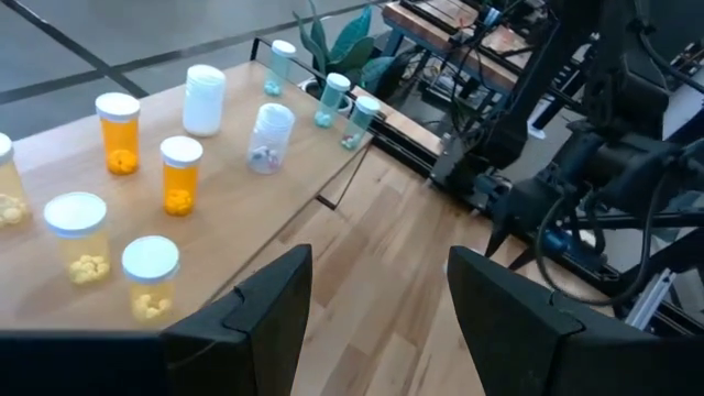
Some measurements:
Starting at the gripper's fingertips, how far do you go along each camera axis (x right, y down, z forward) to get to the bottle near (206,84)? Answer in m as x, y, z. -0.143, -0.124, 0.210
